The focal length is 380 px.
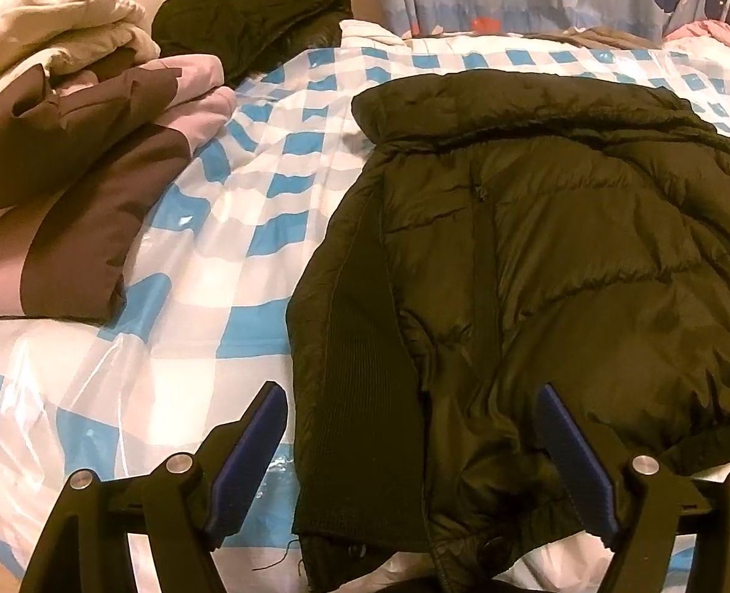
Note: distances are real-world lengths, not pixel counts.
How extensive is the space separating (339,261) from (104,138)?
0.223 metres

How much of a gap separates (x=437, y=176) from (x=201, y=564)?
351 mm

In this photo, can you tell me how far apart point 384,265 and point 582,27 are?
122.4 centimetres

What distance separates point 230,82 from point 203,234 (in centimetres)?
51.7

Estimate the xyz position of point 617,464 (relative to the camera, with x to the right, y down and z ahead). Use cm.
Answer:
(5.7, 4.0, 6.7)

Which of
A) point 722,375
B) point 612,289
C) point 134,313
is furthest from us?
point 134,313

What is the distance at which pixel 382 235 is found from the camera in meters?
0.289

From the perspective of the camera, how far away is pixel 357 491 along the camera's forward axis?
132mm

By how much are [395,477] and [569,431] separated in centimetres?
8.1

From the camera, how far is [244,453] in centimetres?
8.3

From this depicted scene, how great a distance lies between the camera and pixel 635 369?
0.153m

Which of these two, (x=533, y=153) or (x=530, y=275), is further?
(x=533, y=153)

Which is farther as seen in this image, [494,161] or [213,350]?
[494,161]

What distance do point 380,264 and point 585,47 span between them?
98.8 cm

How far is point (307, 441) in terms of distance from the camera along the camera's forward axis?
6.01 inches

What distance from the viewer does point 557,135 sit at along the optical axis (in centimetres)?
37.0

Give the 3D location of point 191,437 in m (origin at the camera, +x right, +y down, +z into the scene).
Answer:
(-0.105, 0.083, 0.200)

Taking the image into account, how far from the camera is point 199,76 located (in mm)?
337

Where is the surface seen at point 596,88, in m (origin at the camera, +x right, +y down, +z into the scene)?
(0.306, -0.285, 0.389)

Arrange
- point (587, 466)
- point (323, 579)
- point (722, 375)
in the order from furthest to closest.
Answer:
point (722, 375)
point (323, 579)
point (587, 466)

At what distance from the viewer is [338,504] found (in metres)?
0.125

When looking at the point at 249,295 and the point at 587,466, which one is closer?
the point at 587,466

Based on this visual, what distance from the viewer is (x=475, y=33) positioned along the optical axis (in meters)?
0.965
